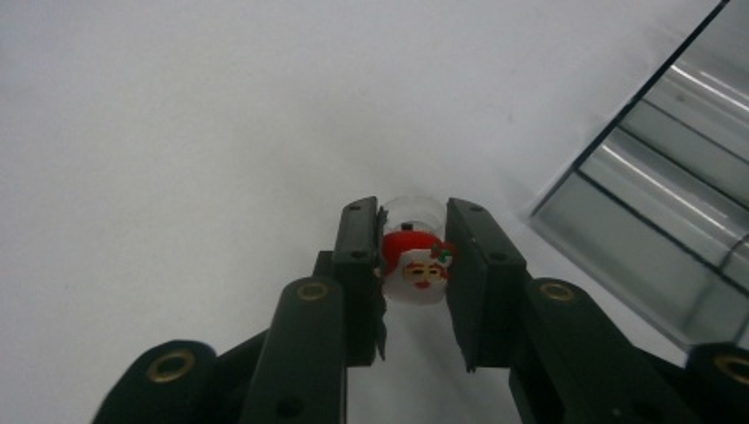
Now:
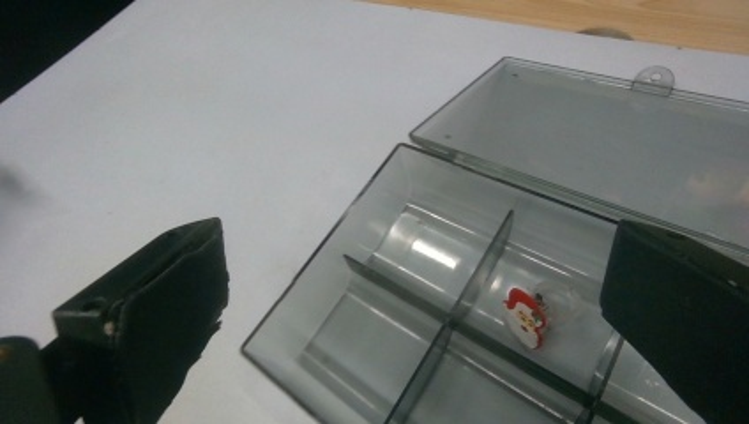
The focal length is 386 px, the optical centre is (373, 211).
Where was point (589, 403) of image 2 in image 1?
out of view
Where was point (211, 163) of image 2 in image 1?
out of view
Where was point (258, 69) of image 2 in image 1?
out of view
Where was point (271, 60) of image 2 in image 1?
out of view
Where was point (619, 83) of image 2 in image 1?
out of view
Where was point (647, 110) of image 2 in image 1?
out of view
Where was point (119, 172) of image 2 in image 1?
out of view
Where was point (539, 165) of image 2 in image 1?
out of view
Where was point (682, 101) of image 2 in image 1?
out of view
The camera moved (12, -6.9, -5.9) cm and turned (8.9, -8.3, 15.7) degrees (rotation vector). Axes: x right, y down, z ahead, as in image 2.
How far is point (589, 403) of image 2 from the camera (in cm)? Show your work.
In image 1: out of view, so can't triangulate
Depth ≈ 14.8 cm
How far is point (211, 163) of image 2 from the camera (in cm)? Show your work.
In image 1: out of view, so can't triangulate
Depth ≈ 29.1 cm
